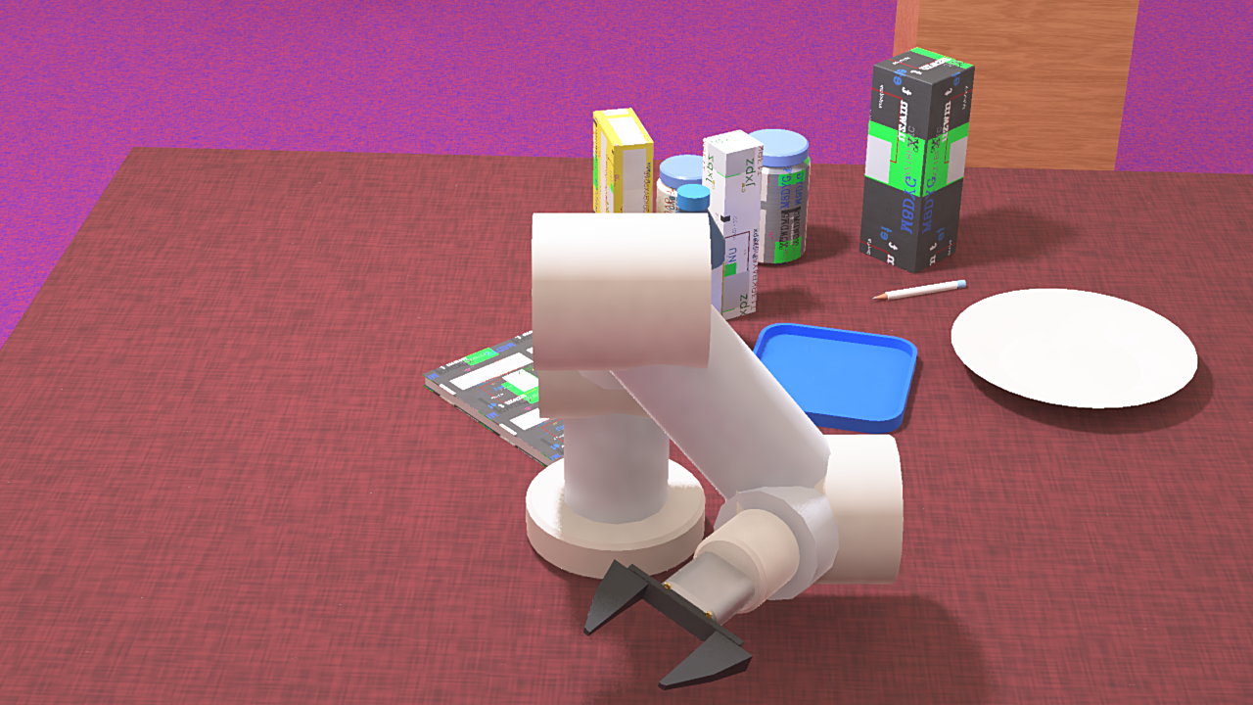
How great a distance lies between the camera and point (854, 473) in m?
1.364

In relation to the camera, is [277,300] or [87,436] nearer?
[87,436]

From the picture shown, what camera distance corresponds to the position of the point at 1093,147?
10.438ft

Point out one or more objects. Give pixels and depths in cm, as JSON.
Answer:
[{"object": "pen", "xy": [922, 290], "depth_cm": 189.9}, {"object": "box", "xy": [915, 159], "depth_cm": 188.7}]

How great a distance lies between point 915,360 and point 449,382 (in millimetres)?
429

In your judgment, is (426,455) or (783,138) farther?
(783,138)

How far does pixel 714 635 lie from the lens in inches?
49.02

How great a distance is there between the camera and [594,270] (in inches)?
49.70

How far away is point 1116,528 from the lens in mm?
1555

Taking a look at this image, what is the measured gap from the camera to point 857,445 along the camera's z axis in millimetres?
1386

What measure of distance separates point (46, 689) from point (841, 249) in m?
0.957

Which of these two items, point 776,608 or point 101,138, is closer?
point 776,608

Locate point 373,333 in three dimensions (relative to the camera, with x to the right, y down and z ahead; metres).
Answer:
(-0.241, -0.018, 1.825)

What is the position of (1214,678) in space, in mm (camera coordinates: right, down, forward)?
(427, 236, 1391)

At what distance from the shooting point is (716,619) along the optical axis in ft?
4.130

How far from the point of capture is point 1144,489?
63.19 inches

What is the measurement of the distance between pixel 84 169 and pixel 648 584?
9.114 ft

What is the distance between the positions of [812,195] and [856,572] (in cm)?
80.1
